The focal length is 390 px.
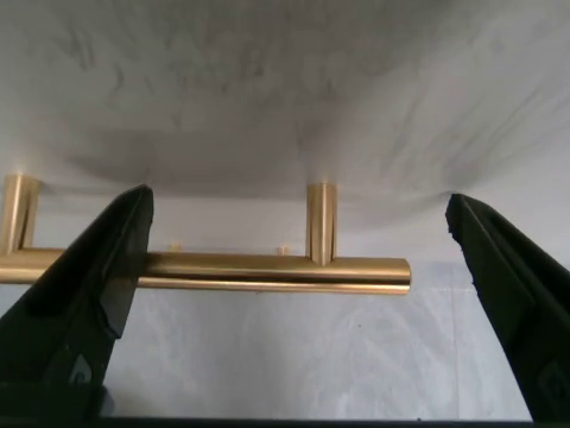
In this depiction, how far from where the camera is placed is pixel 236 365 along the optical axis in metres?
0.49

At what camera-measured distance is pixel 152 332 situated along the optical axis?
0.49 metres

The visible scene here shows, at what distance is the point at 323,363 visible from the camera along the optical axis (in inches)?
19.38

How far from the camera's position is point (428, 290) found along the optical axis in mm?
514

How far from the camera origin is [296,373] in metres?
0.49

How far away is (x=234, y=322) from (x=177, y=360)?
8.6 cm

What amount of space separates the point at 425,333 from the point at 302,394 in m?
0.18

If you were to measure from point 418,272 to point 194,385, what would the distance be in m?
0.32

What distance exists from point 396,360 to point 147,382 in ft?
1.03

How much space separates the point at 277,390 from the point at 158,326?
6.75 inches

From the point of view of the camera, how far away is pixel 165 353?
0.49 m

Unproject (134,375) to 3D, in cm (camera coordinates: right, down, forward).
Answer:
(-19.0, 20.3, 48.3)

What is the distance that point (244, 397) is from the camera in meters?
0.48

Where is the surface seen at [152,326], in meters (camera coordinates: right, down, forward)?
(-0.171, 0.145, 0.495)

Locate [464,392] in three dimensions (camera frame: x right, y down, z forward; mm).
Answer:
(226, 225, 491)

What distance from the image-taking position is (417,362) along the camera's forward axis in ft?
1.63

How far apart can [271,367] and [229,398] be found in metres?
0.06

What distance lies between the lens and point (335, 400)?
48.5 cm
